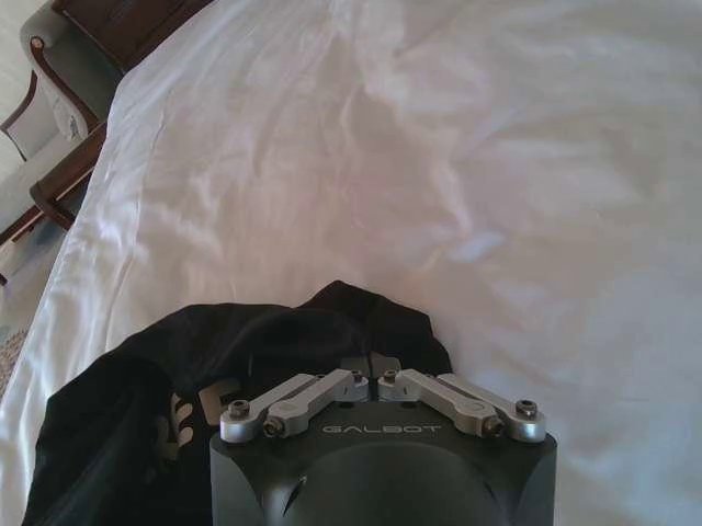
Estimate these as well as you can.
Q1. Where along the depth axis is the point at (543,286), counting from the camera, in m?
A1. 0.263 m from the camera.

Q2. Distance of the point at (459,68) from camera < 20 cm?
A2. No

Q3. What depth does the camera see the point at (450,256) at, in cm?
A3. I'd say 31.0 cm.

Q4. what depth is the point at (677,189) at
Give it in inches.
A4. I'd say 9.8 in.

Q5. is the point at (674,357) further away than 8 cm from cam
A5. Yes

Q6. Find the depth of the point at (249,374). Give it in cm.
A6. The camera is 30.1 cm from the point at (249,374).

